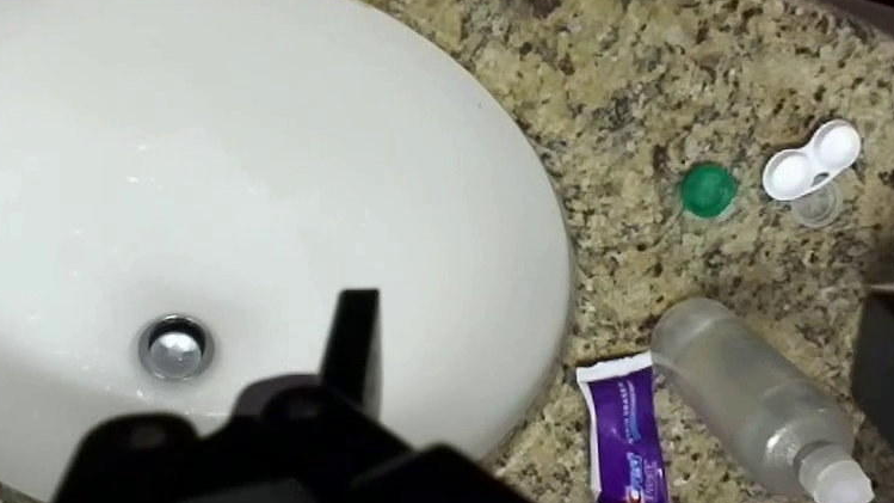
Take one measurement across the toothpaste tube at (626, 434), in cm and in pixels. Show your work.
Physical span: about 4.5 cm
Edges: (589, 439), (657, 430)
Span in the image = sqrt((657 - 589)^2 + (439 - 430)^2) = 69 px
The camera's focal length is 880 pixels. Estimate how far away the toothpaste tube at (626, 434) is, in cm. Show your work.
Distance = focal length * physical span / span in the image = 880 * 4.5 / 69 = 57.4 cm
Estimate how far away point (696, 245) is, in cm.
53.0
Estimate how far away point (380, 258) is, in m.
0.538
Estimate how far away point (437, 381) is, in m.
0.571
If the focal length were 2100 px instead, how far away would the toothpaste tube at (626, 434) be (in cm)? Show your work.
Distance = focal length * physical span / span in the image = 2100 * 4.5 / 69 = 137.0 cm
